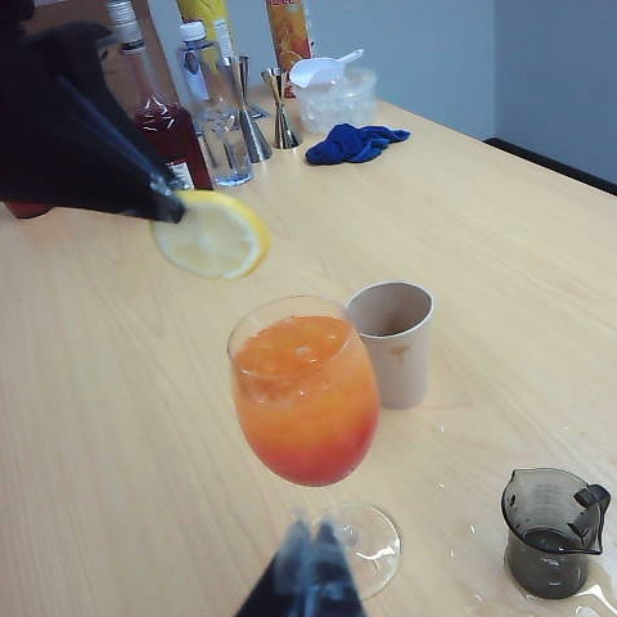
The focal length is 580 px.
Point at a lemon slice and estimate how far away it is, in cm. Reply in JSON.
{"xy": [221, 238], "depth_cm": 26.0}
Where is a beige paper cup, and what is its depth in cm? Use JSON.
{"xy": [390, 311], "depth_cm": 52.0}
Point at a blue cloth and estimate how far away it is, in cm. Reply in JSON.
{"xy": [352, 144], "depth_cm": 97.0}
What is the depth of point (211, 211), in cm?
25.3
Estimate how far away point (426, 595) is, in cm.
38.3
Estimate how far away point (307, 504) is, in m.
0.450
